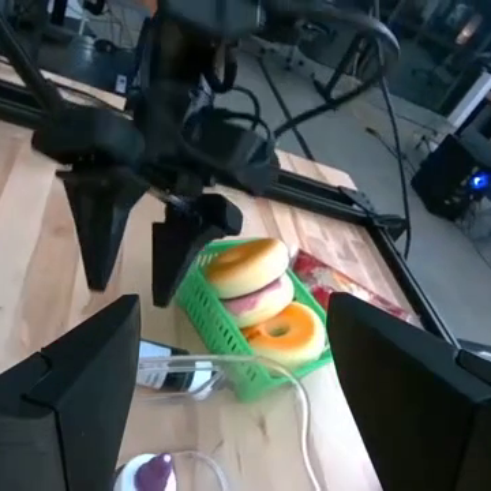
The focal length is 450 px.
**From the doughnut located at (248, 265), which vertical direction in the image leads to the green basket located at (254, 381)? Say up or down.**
down

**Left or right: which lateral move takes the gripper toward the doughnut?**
right

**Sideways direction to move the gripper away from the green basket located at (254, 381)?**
left

